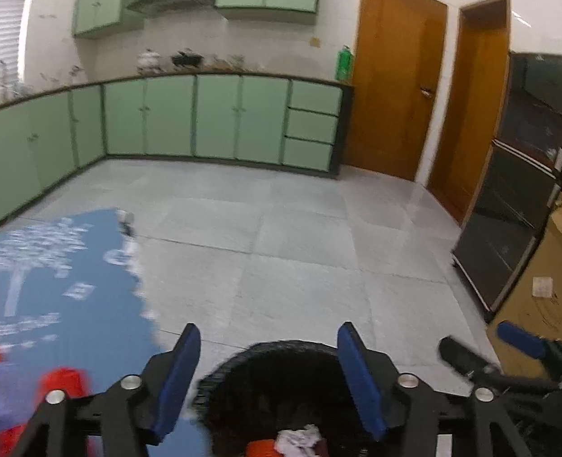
Depth comparison between pixel column 459, row 254 and pixel column 190, row 133: which is farther? Reply in plain English.
Answer: Pixel column 190, row 133 is the more distant one.
Which is nearer to us in this shot, pixel column 182, row 189 or pixel column 299, row 127? Reply in plain English.
Answer: Pixel column 182, row 189, I think.
What's farther from the viewpoint: pixel column 492, row 271 or pixel column 189, row 115? Reply in plain English.
Answer: Pixel column 189, row 115.
Depth estimate for pixel column 399, row 178, please. Round it. Reply in plain English.
Answer: About 2.6 meters.
Give an estimate of the distance between pixel column 299, row 127 and pixel column 190, row 133. Round it. Reply in plain English.
Answer: Estimated: 0.9 meters.
Can you measure pixel column 492, row 271 to pixel column 399, row 178? Round it. Reply in plain English.
Answer: ~1.8 meters
